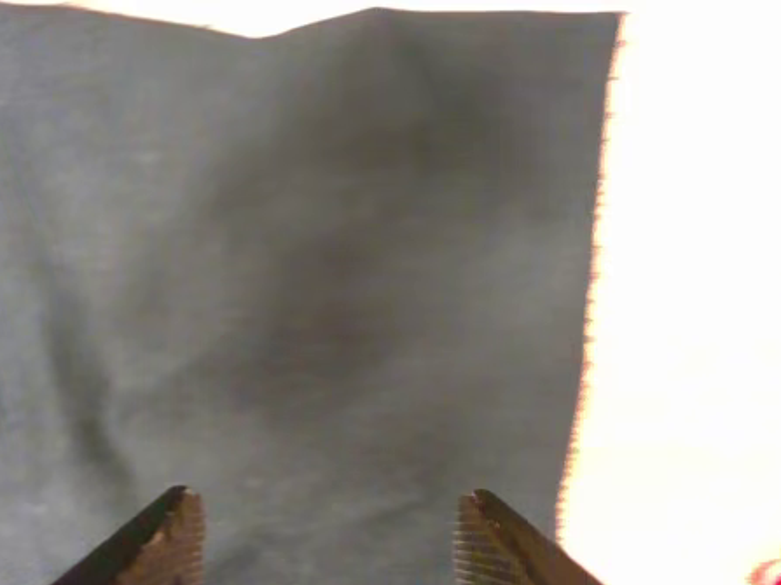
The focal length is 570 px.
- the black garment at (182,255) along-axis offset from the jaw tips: 10.2 cm
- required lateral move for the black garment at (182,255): left
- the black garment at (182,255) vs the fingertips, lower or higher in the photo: higher
